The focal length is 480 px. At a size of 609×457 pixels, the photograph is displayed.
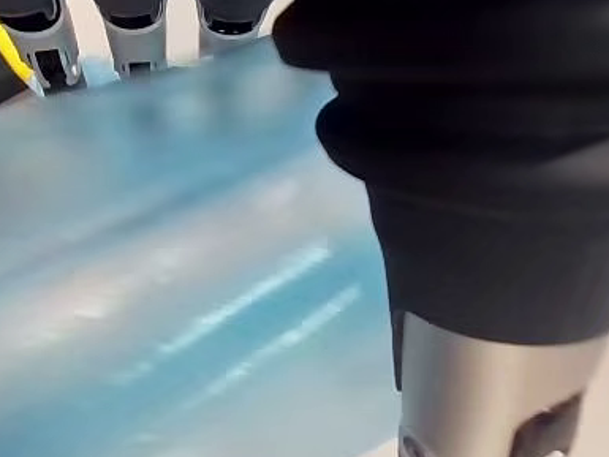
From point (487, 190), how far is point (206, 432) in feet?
0.324

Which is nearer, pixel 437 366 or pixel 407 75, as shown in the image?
pixel 407 75

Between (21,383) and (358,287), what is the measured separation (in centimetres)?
6.9

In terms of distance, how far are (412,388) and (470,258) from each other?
0.030 meters

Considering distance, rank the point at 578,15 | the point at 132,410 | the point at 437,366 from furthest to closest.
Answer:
the point at 132,410 → the point at 437,366 → the point at 578,15

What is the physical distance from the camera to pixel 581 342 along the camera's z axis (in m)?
0.064

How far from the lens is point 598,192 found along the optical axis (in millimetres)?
49

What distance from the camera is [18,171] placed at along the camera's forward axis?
8.6cm

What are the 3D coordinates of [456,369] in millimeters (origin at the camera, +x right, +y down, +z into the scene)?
(20, 19, 70)

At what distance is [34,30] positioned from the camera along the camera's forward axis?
9.0 centimetres

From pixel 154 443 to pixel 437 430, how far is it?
60mm

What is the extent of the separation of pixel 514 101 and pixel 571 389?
45 mm

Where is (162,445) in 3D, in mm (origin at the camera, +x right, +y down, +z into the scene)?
(-31, 48, 104)

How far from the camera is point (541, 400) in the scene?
7.1 centimetres

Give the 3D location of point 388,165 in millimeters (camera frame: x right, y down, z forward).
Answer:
(9, -7, 54)

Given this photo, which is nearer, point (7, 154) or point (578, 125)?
point (578, 125)

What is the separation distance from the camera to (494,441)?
76 mm

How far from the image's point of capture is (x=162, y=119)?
0.359ft

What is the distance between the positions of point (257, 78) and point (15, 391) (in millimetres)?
87

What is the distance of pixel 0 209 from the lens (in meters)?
0.088

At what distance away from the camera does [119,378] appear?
9.8cm

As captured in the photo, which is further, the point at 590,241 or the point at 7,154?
the point at 7,154

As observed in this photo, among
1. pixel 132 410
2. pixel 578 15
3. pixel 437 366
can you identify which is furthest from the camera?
pixel 132 410
